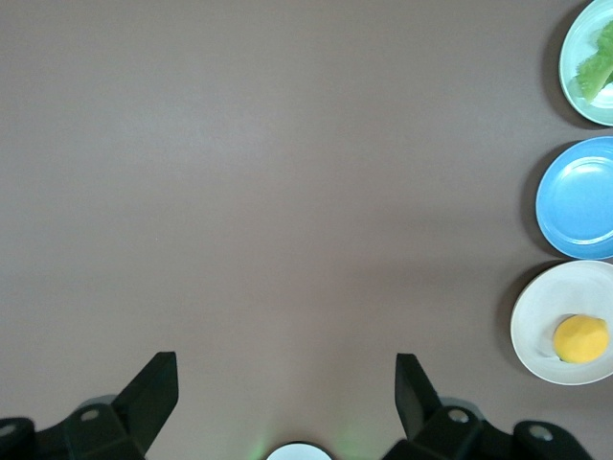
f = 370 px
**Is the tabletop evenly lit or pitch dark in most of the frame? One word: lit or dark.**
Lit

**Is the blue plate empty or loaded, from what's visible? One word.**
Empty

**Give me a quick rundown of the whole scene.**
A plain grey-brown surface fills most of the view, with three plates in a column along the right edge: pale green with a leafy green item, blue, and white with a yellow lemon-like item. Two black gripper fingers show at the bottom, with a white rounded object partly visible between them.

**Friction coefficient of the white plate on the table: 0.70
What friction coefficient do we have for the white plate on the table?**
The white plate's friction coefficient on the table is 0.70.

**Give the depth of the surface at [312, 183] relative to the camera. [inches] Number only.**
24.4

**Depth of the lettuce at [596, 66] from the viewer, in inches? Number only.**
22.0

